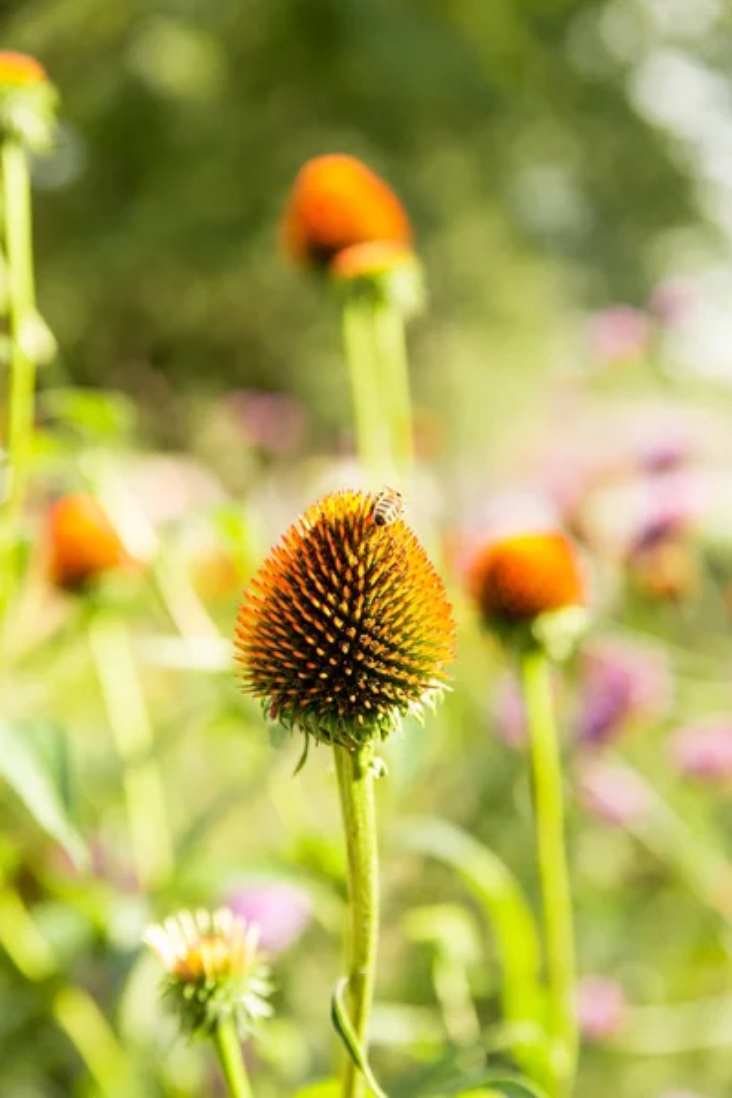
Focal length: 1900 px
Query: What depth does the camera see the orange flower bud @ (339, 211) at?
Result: About 53 cm.
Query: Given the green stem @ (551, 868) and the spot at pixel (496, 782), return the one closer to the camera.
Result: The green stem @ (551, 868).
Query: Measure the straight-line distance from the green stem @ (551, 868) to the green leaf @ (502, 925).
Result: About 2 cm.
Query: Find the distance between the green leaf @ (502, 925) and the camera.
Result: About 39 cm.
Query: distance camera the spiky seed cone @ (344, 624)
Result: About 30 cm.
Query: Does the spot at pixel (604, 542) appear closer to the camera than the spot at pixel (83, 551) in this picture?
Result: No.
